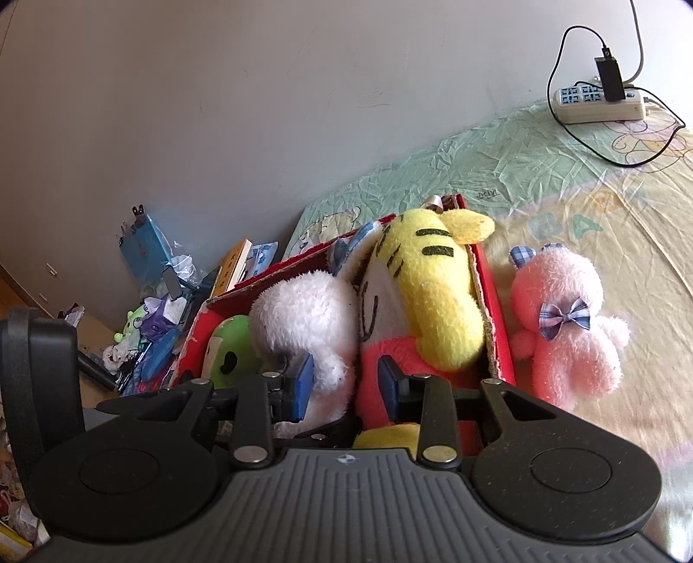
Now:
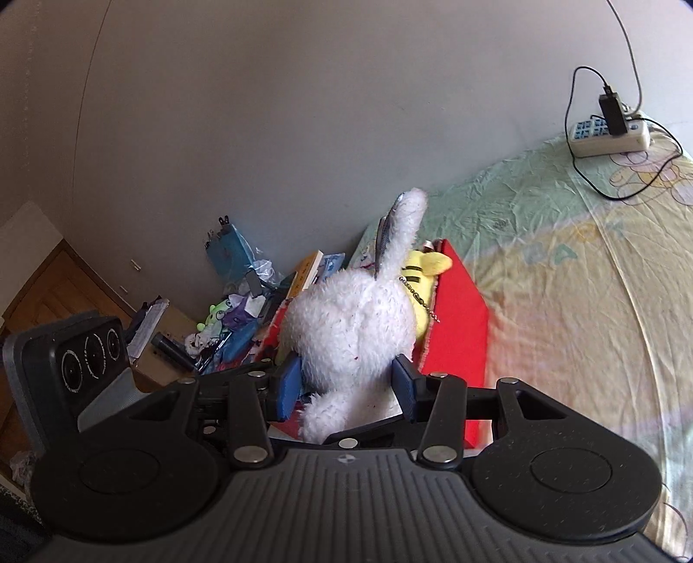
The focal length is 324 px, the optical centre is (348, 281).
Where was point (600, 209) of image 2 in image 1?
[612, 176]
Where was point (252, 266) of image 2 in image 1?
[170, 264]
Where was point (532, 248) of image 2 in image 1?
[541, 220]
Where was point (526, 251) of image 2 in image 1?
[533, 224]
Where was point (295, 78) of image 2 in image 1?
[229, 30]
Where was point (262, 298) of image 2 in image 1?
[183, 300]
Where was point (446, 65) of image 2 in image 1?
[413, 17]
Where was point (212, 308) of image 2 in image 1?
[130, 314]
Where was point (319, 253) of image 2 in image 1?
[247, 243]
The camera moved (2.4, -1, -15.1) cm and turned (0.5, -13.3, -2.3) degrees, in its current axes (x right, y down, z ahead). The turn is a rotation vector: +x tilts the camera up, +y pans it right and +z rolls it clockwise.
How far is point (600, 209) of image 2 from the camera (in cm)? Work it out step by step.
Same point in image 1: (612, 176)
Lens distortion: too large to triangulate
Depth by eye ≈ 35.3 cm
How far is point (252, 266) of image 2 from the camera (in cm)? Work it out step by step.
Same point in image 1: (170, 264)
Lens distortion: too large to triangulate
Depth by eye ≈ 105.9 cm
